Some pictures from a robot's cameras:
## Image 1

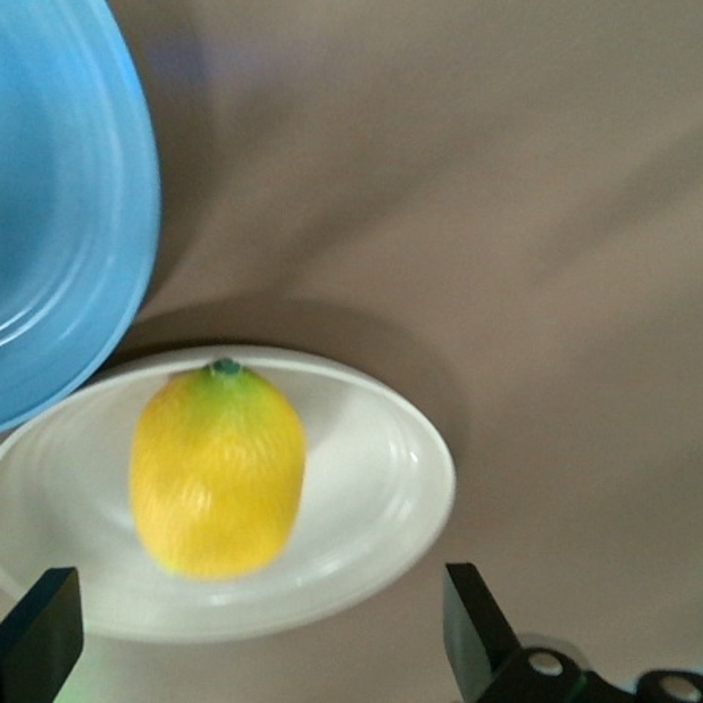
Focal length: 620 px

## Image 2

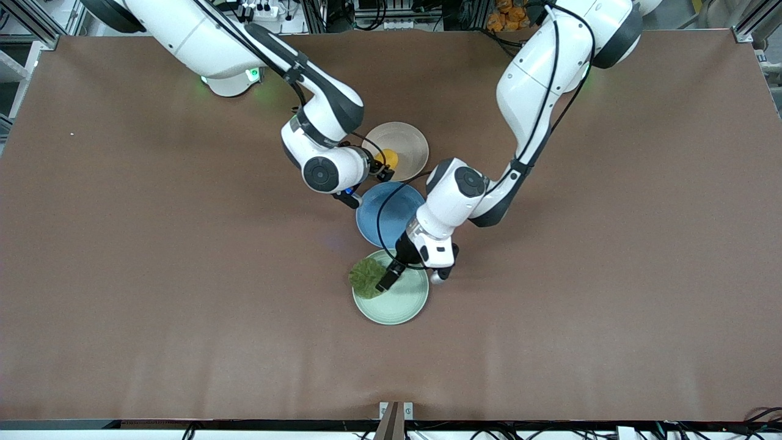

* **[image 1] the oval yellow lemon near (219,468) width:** 6 cm
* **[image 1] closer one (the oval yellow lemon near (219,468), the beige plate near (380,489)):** the oval yellow lemon
